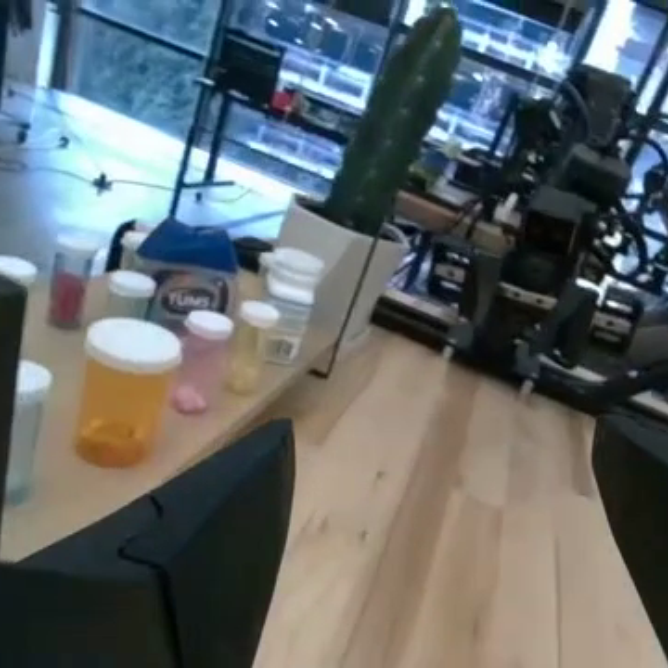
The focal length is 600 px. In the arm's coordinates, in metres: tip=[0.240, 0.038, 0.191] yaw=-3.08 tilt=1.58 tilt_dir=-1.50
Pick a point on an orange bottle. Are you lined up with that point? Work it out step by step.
Orange bottle: at (123, 388)
Spot straight below the gripper: below the picture
Offset right in the picture ≈ -0.109 m
Offset up in the picture ≈ 0.169 m
Picture right, in the arm's axes = (cos(yaw), sin(yaw)) = (cos(-3.08), sin(-3.08)) = (-0.998, -0.062)
Picture up, in the arm's axes = (-sin(yaw), cos(yaw)) = (0.062, -0.998)
Move = offset right * picture right + offset up * picture up = -0.109 * (-0.998, -0.062) + 0.169 * (0.062, -0.998) = (0.119, -0.162) m
Target = tip + move = (0.240, 0.038) + (0.119, -0.162) = (0.359, -0.124) m
Distance to move = sqrt(0.119^2 + (-0.162)^2) = 0.201 m
Lined up (within 0.02 m)? 0.201 >= 0.02, so no
